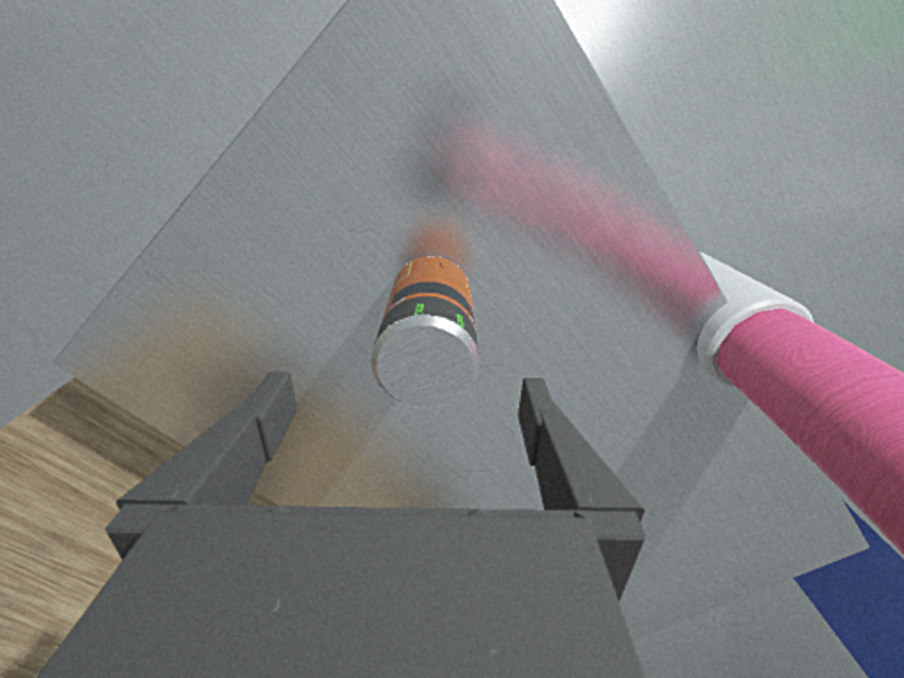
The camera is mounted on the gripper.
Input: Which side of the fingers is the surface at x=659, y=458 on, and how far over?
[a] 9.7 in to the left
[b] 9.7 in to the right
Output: [b] 9.7 in to the right
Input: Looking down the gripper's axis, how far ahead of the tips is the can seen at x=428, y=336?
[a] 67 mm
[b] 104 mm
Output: [b] 104 mm
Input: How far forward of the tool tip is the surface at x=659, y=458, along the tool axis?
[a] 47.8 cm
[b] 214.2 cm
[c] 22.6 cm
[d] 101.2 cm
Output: [c] 22.6 cm
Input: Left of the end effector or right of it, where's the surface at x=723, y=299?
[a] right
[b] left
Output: [a] right
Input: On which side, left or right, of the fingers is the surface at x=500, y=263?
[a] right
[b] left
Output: [a] right
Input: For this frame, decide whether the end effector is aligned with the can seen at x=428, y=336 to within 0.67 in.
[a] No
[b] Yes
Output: [a] No
